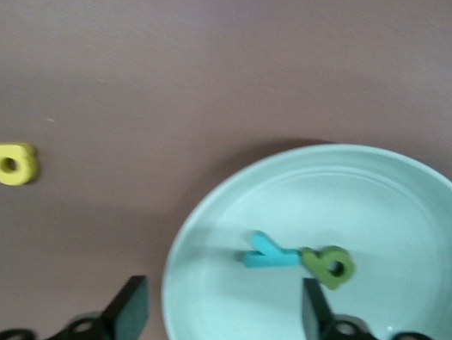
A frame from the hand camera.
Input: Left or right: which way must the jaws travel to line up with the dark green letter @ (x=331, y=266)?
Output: right
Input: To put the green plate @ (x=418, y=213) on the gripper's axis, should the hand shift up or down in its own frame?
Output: up
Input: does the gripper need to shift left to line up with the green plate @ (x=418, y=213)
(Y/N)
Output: N
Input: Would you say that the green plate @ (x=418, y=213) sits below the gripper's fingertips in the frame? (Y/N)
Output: N
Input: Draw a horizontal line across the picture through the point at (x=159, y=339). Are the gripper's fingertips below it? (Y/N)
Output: N
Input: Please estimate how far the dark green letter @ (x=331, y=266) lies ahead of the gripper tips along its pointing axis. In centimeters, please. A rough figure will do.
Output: 5
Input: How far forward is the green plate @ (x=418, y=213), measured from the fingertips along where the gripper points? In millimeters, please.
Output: 37
